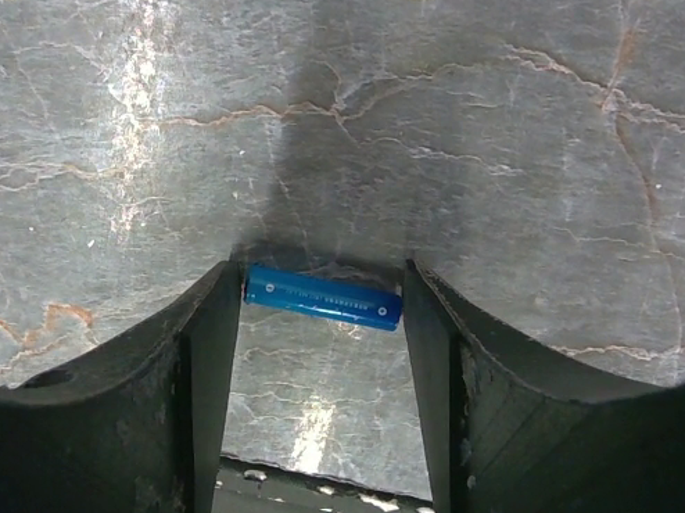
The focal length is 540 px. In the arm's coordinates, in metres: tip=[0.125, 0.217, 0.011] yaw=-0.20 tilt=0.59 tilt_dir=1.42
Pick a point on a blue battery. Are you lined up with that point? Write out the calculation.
Blue battery: pixel (323, 297)
Spot straight below the gripper: (319, 276)
Gap right in the picture ≈ 0.001 m
Gap up in the picture ≈ -0.004 m
Picture right, in the arm's axes = (cos(yaw), sin(yaw)) = (cos(-0.20), sin(-0.20)) = (0.980, -0.199)
Picture up, in the arm's axes = (-sin(yaw), cos(yaw)) = (0.199, 0.980)
Move = gap right · picture right + gap up · picture up = 0.001 · (0.980, -0.199) + (-0.004) · (0.199, 0.980) = (0.000, -0.004) m
New position = tip + move = (0.125, 0.217) + (0.000, -0.004) = (0.125, 0.213) m
Length of the move = √(0.000² + (-0.004)²) = 0.004 m
Lined up (within 0.02 m)? 0.004 < 0.02, so yes
